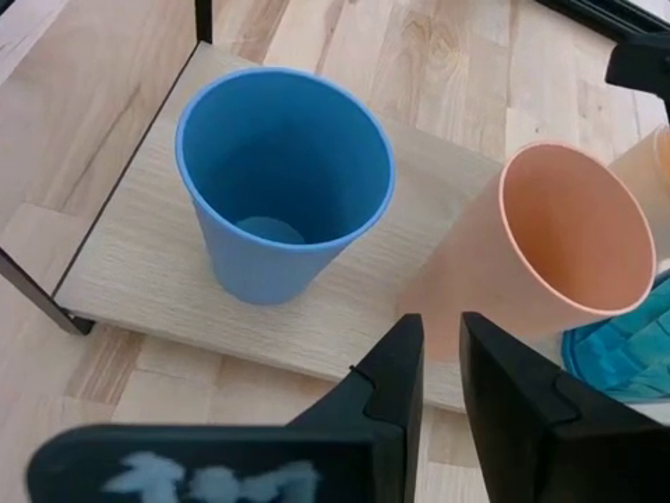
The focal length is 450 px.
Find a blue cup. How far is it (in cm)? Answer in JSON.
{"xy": [286, 158], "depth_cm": 22.4}
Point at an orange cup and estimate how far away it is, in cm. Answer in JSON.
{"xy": [525, 280], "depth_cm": 16.2}
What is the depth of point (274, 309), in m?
0.248
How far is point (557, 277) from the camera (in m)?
0.229
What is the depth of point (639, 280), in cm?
18.2
